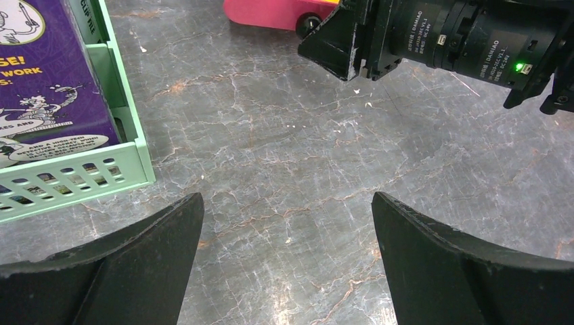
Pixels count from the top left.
Do we move right or left to line up with the purple book located at (56, 121)? Answer: To reach the purple book located at (56, 121), the hand has to go left.
what's the forward distance to the purple book located at (56, 121) from the fingertips along the gripper's pointing direction
(Unit: cm) Answer: To be level with the purple book located at (56, 121), the gripper must still advance 3.7 centimeters.
